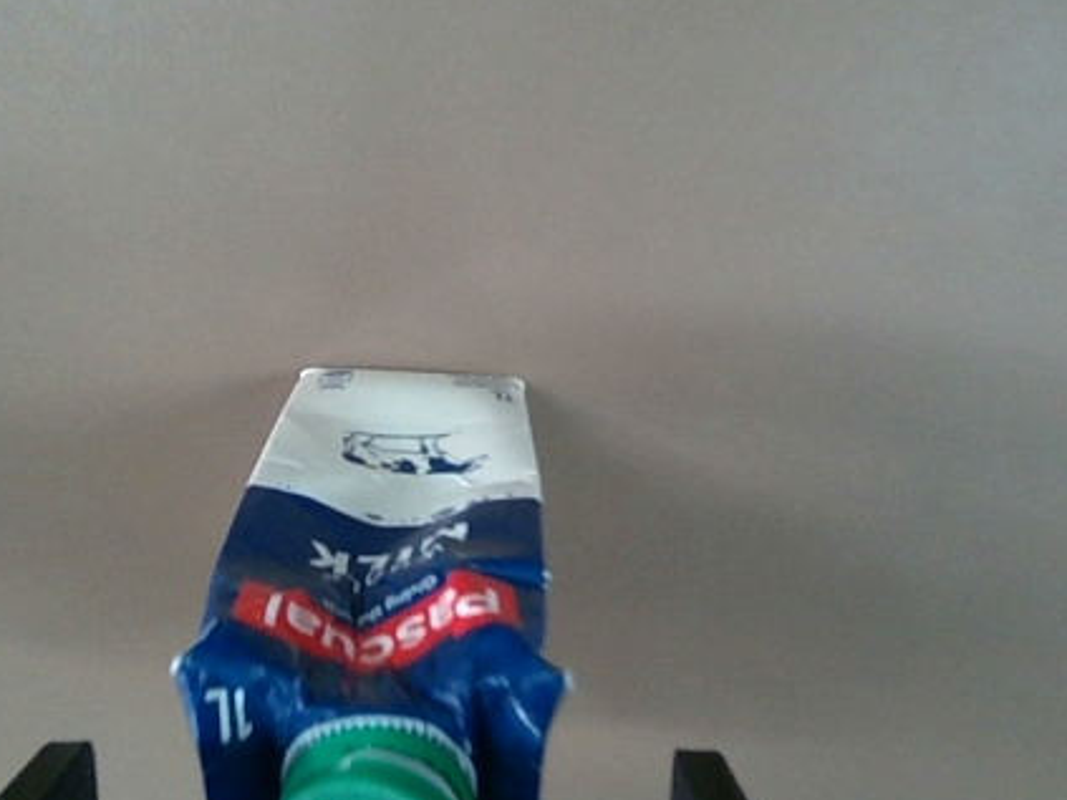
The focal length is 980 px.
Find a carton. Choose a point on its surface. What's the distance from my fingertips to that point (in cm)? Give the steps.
Where the fingertips would meet: at (393, 773), depth ≈ 16.4 cm
Carton: at (377, 564), depth ≈ 19.3 cm
Ahead = object depth - fingertip depth = 19.3 - 16.4 = 2.9 cm
Right of the fingertips ≈ -0.5 cm
Down from the fingertips ≈ -3.1 cm
Distance = √(ahead² + right² + down²) = √(2.9² + (-0.5)² + (-3.1)²) = 4.3 cm
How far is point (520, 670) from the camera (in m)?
0.16
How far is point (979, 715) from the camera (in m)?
0.36
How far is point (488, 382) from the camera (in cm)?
32.1
